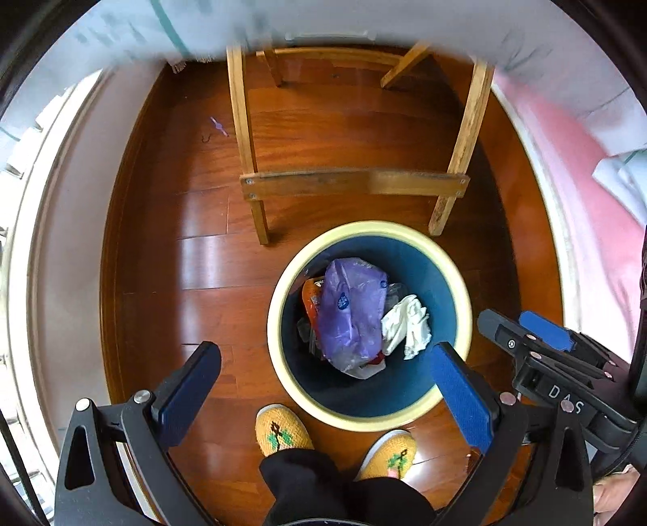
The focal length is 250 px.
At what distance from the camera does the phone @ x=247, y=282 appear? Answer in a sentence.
I don't see the phone anywhere in the frame.
What's the depth to the spot at pixel x=415, y=391? Tell me briefly.
Roughly 276 millimeters.
In this picture, how far from the camera is the floor @ x=194, y=258? Tell me briefly.
Approximately 488 millimeters.
